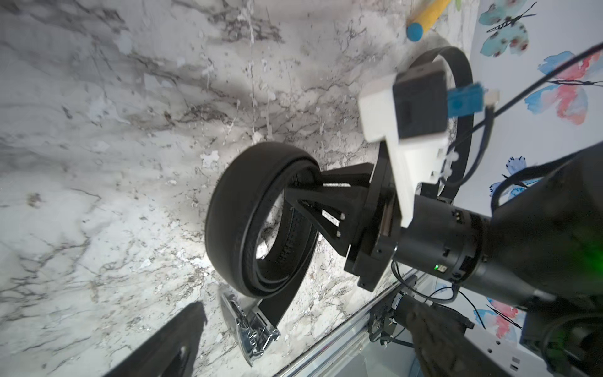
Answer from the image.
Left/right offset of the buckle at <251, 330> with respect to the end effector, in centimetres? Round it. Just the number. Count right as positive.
-5

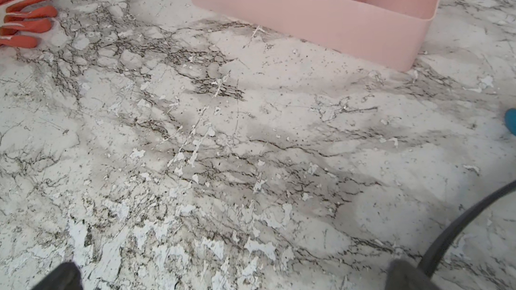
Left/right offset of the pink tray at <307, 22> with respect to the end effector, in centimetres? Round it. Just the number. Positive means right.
9

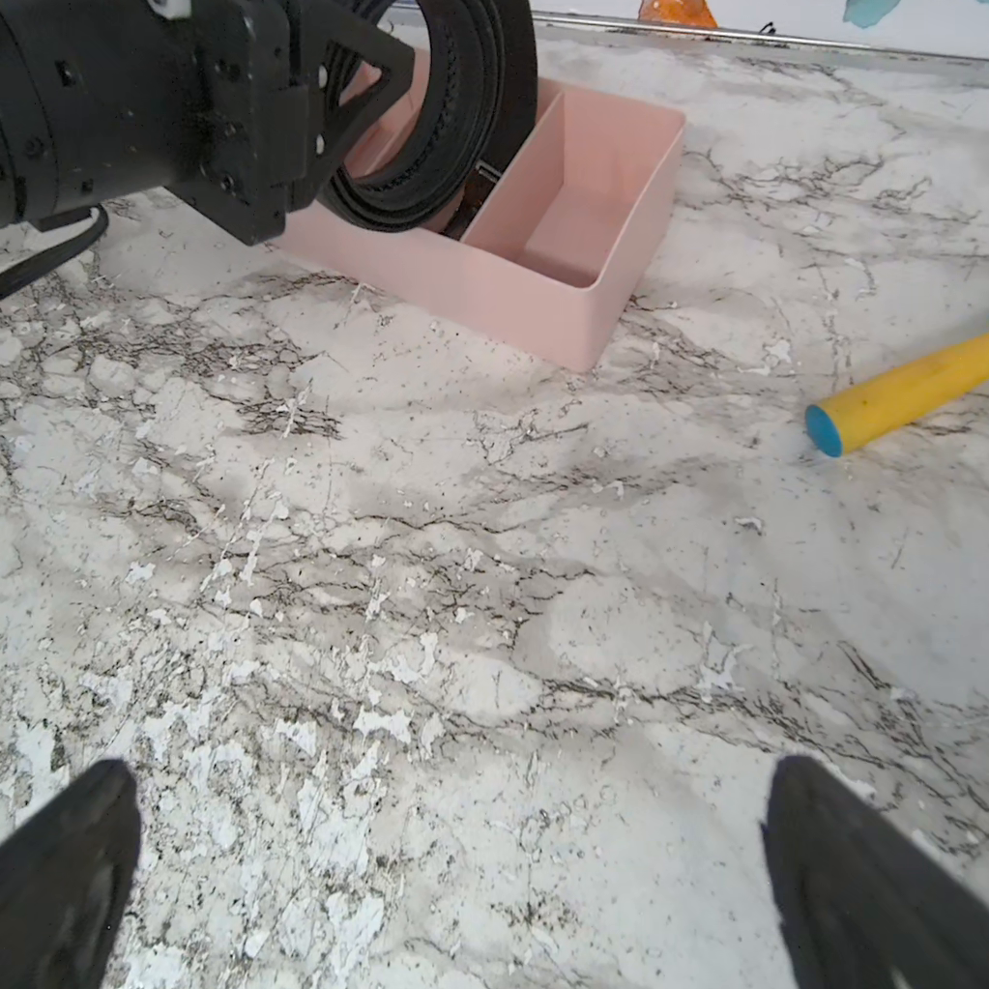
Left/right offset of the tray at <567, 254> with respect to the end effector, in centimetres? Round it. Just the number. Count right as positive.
8

